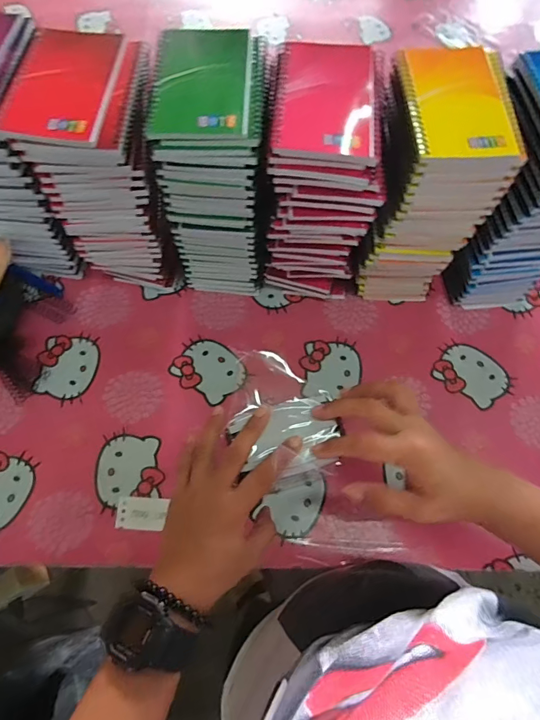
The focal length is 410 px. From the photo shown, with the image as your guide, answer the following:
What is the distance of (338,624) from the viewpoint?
0.33m

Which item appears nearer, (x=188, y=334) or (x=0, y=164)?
(x=0, y=164)

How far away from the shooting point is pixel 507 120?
0.35 meters

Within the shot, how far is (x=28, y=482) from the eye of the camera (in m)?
0.45

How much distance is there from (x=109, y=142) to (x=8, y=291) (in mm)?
279

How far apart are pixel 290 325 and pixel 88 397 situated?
0.852 feet

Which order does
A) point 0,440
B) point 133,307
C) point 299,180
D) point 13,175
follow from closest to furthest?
point 299,180, point 13,175, point 0,440, point 133,307

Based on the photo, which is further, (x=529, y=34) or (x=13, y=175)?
(x=529, y=34)

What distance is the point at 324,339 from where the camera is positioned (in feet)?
1.71

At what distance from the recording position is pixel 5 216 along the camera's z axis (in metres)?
0.46

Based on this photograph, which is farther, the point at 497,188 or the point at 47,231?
the point at 47,231

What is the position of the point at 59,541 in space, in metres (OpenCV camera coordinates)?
(-0.219, 0.189, 0.431)

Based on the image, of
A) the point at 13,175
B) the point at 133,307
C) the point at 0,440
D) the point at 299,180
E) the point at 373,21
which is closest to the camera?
the point at 299,180

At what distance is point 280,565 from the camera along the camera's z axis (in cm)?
43.3

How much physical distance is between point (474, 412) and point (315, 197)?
31.3cm

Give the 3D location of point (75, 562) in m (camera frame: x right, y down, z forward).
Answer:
(-0.201, 0.210, 0.427)

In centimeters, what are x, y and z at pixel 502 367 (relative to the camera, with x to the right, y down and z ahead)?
(28.6, 0.9, 50.8)

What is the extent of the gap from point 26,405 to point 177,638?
1.065ft

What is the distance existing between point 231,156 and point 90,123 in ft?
0.39

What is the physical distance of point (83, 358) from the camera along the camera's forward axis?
50.6 cm

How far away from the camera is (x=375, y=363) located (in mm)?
508

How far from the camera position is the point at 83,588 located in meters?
1.12

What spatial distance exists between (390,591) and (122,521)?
27.6cm
